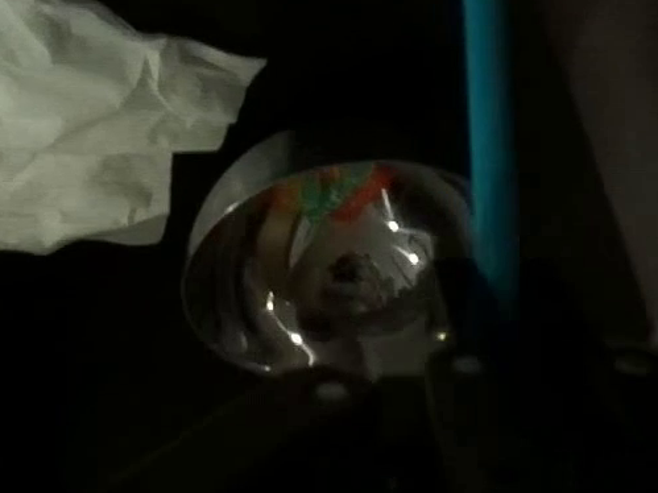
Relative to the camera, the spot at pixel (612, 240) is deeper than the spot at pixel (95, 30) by 0.138 meters.
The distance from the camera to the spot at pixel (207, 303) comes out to 0.353 meters.
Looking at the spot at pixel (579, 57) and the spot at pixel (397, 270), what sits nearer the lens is the spot at pixel (579, 57).
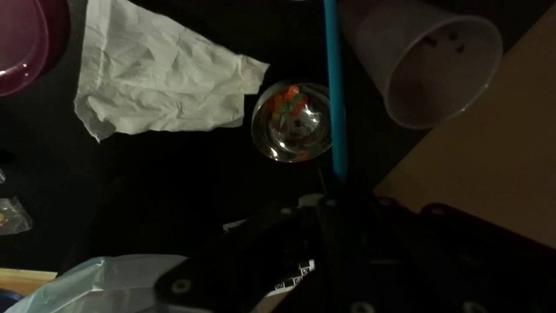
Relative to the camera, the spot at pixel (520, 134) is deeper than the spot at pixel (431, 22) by 0.280 meters.
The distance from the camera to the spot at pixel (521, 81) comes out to 0.492 meters.
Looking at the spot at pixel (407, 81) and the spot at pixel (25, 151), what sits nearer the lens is the spot at pixel (407, 81).
